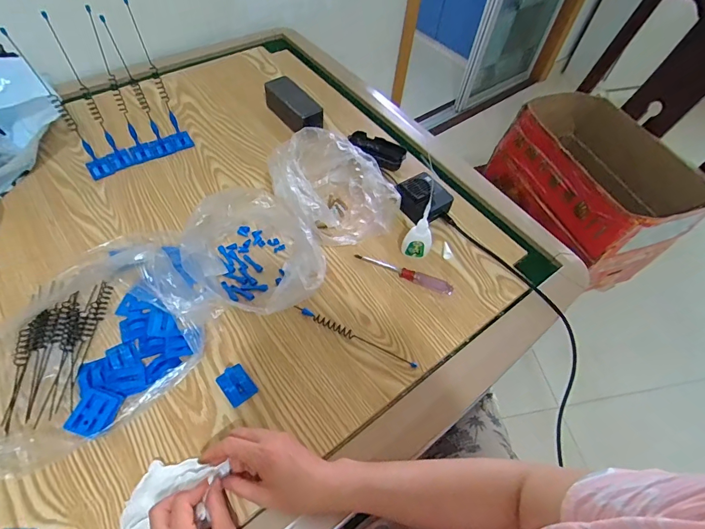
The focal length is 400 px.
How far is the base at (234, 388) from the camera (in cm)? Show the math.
Opposite edges: (225, 368), (248, 400)
Real size parallel to the image plane ≈ 4.7 cm
Apparent size = sqrt((248 - 225)^2 + (400 - 368)^2) = 39 px
Distance from the camera = focal length * real size / apparent size = 400 * 4.7 / 39 = 48.2 cm
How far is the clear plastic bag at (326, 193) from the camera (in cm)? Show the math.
Opposite edges: (291, 136), (385, 232)
Real size parallel to the image plane ≈ 20.7 cm
Apparent size = sqrt((385 - 291)^2 + (232 - 136)^2) = 134 px
Distance from the camera = focal length * real size / apparent size = 400 * 20.7 / 134 = 61.8 cm
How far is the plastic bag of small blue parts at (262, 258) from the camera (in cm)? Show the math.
Opposite edges: (201, 202), (307, 298)
Real size parallel to the image plane ≈ 19.7 cm
Apparent size = sqrt((307 - 201)^2 + (298 - 202)^2) = 143 px
Distance from the camera = focal length * real size / apparent size = 400 * 19.7 / 143 = 55.1 cm
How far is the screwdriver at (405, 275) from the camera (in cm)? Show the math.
Opposite edges: (355, 254), (452, 290)
Real size parallel to the image plane ≈ 15.4 cm
Apparent size = sqrt((452 - 355)^2 + (290 - 254)^2) = 103 px
Distance from the camera = focal length * real size / apparent size = 400 * 15.4 / 103 = 59.8 cm
